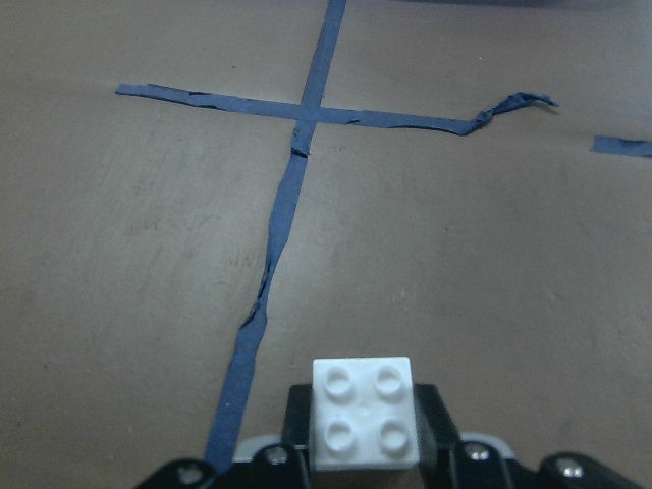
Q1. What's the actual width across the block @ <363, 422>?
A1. 3.0 centimeters

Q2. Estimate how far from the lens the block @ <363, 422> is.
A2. 14.3 centimeters

